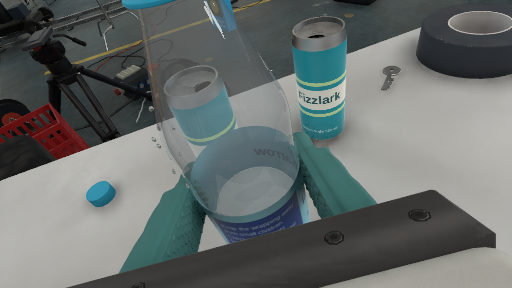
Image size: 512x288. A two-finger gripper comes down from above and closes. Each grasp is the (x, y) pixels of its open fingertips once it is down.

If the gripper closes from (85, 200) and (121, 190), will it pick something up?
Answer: Yes

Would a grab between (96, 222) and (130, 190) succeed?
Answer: No

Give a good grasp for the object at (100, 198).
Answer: [[85, 210], [120, 181]]

